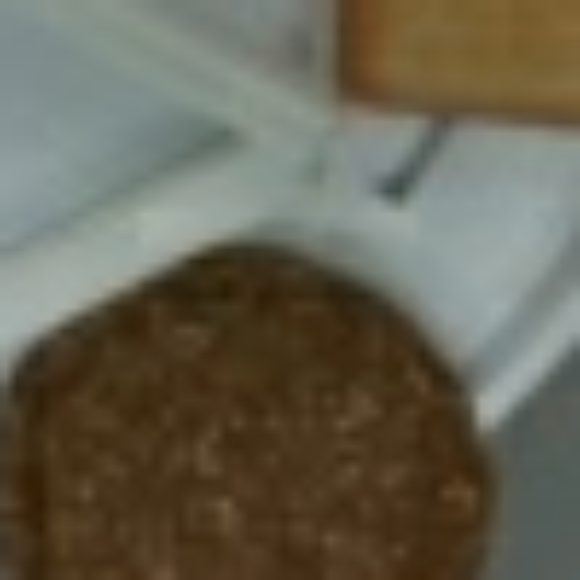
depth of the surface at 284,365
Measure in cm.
approx. 24.8 centimeters
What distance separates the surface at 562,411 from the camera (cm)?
approx. 35.8 centimeters
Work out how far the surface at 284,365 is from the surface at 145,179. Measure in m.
approx. 0.033 meters
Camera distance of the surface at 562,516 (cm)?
approx. 36.6 centimeters
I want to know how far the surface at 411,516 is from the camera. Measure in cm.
approx. 25.2 centimeters
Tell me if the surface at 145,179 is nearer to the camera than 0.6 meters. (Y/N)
Y
